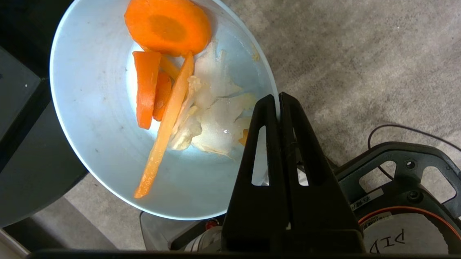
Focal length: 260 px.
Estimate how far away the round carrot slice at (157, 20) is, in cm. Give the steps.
Actual span: about 4.4 cm
Edge pixels: (126, 10), (210, 38)
Span in the image = sqrt((210 - 126)^2 + (38 - 10)^2) = 89 px
Distance from the camera = focal length * actual span / span in the image = 260 * 4.4 / 89 = 12.9 cm
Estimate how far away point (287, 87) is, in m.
0.72
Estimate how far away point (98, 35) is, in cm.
14.3
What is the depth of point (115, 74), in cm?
16.4
